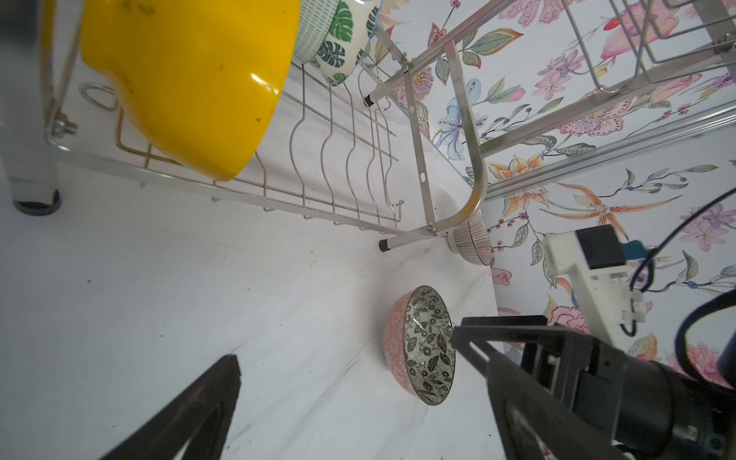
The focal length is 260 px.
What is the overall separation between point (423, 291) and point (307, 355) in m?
0.16

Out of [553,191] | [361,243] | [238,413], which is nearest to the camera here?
[238,413]

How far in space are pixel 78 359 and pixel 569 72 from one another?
30.05 inches

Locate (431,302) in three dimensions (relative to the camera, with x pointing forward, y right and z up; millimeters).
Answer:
(339, 88, -96)

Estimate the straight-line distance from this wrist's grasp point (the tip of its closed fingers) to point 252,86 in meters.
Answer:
0.11

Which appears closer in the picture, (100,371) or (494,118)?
(100,371)

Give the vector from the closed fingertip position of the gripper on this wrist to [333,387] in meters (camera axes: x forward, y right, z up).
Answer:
(0.157, -0.029, -0.098)

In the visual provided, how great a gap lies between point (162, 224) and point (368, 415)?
258 mm

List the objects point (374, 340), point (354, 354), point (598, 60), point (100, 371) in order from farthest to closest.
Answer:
point (598, 60) > point (374, 340) > point (354, 354) > point (100, 371)

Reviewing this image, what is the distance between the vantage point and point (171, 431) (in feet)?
0.21

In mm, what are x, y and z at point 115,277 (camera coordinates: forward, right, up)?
(157, -151, -30)

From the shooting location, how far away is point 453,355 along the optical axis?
329 millimetres

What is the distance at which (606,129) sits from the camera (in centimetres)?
62.7

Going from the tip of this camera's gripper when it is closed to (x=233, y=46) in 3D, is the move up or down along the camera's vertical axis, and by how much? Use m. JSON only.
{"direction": "up", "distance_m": 0.113}

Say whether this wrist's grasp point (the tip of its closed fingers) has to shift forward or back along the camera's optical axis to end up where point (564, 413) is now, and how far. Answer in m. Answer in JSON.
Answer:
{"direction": "back", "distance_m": 0.028}

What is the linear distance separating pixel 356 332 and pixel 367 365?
0.119 feet

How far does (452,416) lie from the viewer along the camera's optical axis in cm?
39.5

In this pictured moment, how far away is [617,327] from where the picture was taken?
0.19 metres

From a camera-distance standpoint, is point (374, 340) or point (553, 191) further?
point (553, 191)

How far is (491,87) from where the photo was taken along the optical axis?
552mm

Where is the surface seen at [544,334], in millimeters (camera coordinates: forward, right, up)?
(180, 126, -72)

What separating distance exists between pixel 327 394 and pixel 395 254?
0.19m

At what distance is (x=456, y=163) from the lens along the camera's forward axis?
2.492 ft

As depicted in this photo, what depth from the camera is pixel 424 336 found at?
0.35 metres

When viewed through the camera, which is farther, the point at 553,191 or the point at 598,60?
the point at 553,191

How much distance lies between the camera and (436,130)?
65.8 cm

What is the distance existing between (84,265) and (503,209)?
90.7 centimetres
